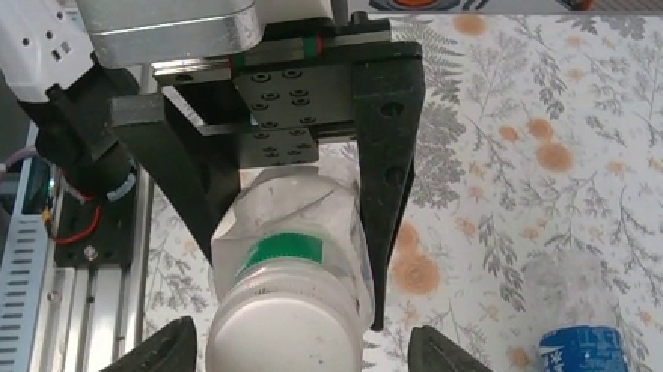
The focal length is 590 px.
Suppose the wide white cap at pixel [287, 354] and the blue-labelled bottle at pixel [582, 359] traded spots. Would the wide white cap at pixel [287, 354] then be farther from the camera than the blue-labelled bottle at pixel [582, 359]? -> Yes.
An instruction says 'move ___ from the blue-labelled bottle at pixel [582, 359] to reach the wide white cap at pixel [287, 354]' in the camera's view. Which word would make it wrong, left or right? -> Right.
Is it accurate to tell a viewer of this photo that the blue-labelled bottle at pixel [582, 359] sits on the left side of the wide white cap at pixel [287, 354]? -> No.
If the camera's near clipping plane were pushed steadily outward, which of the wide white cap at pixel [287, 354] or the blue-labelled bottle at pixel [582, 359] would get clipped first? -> The wide white cap.
